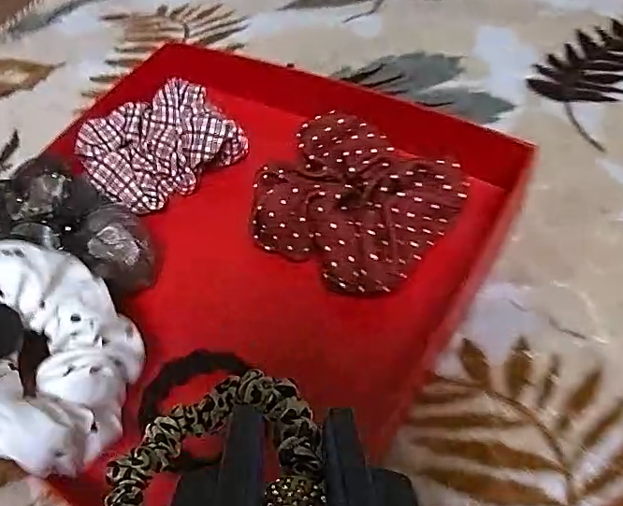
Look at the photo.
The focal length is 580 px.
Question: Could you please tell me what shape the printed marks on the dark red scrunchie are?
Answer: Small dots or short dashes

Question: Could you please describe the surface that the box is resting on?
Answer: A cream fabric with a leaf pattern

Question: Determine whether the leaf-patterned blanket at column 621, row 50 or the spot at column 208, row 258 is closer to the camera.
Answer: the spot at column 208, row 258

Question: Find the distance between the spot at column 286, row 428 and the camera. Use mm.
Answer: 122 millimeters

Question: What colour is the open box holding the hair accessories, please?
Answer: Bright red

